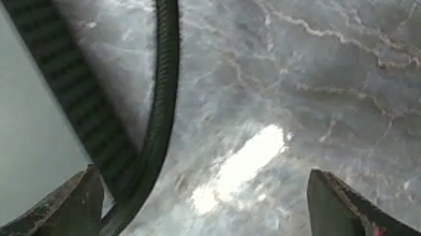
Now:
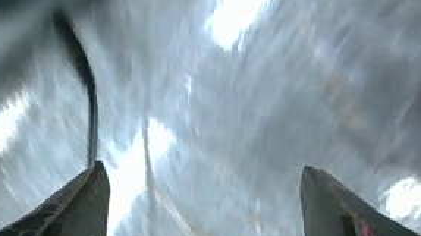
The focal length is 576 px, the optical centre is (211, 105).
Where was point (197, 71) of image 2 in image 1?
out of view
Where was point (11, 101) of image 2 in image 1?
out of view
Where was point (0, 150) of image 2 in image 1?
out of view
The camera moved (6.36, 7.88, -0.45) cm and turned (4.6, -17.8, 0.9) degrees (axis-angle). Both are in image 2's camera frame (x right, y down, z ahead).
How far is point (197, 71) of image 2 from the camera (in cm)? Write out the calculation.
Same point in image 1: out of view, so can't triangulate
Depth by eye: about 18.6 cm
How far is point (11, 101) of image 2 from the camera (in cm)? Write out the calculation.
Same point in image 1: out of view, so can't triangulate
Depth by eye: about 24.2 cm
